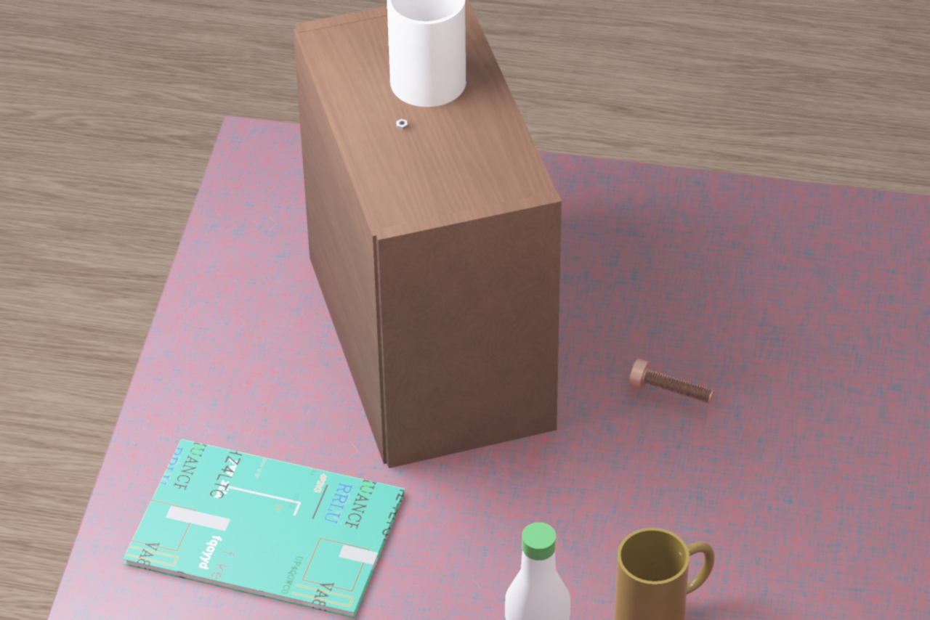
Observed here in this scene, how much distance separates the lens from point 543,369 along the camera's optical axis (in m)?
2.799

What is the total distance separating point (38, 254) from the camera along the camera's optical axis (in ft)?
13.456

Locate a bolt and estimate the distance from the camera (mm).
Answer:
(666, 382), 2889 mm

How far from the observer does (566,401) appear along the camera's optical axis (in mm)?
2900

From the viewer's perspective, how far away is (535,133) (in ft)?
14.025

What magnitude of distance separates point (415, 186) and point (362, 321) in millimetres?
191

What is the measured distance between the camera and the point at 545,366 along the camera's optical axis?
2796 mm

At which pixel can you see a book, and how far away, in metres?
(265, 528), 2.773 metres

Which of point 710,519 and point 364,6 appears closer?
point 710,519

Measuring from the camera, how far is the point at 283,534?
276.7cm

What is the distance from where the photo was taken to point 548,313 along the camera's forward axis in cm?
274.2

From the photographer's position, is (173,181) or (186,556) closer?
(186,556)

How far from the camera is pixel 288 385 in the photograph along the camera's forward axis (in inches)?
114.94

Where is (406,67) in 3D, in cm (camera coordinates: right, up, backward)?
(-5.7, 23.7, -270.1)

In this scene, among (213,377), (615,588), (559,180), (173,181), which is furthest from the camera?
(173,181)

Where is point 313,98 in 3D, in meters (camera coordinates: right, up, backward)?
(-0.152, 0.213, -2.779)

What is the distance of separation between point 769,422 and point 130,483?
66.4 cm

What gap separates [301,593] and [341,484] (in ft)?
0.472

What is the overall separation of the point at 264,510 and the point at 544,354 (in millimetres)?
324
